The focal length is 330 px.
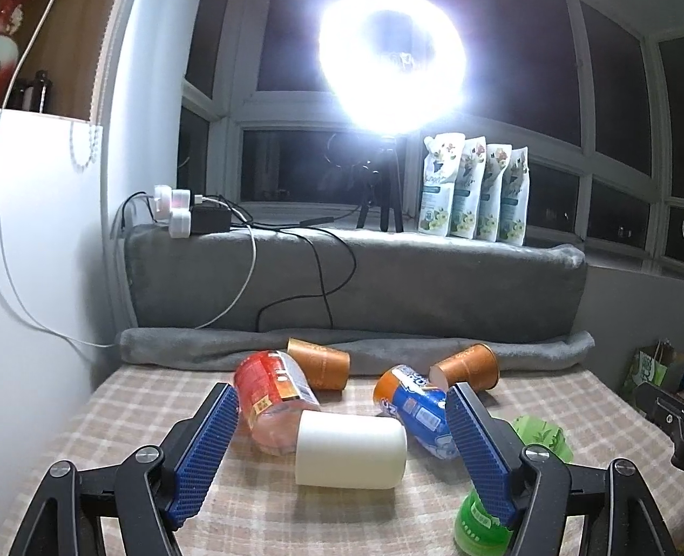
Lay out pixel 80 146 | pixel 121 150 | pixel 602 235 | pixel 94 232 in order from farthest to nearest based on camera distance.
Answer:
1. pixel 602 235
2. pixel 121 150
3. pixel 94 232
4. pixel 80 146

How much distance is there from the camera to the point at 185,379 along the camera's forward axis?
41.5 cm

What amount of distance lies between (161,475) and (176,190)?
47.0 cm

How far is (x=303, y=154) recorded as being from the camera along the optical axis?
3.865ft

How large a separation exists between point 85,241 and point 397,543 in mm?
555

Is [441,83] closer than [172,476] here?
No

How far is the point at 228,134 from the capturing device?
1.079 m

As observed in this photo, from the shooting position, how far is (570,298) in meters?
0.513

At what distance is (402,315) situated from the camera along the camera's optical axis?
19.75 inches

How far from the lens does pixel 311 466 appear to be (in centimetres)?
24.0

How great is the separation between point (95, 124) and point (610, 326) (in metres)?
1.041

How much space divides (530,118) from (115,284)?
5.045 ft

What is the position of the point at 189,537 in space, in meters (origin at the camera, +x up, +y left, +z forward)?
(-0.206, 0.124, 0.184)

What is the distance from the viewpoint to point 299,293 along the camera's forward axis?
19.08 inches

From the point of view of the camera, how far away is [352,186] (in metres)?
1.227

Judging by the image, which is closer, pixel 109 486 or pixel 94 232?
pixel 109 486

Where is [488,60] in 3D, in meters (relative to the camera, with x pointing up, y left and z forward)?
(0.927, -0.610, 1.077)

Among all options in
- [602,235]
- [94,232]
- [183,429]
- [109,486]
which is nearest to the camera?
[109,486]

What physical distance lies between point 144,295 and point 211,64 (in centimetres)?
94.2

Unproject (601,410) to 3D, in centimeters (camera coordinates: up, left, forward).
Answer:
(-18.9, -38.7, 35.3)

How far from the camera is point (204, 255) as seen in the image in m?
0.463

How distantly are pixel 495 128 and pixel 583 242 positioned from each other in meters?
0.684

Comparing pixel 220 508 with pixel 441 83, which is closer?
pixel 220 508
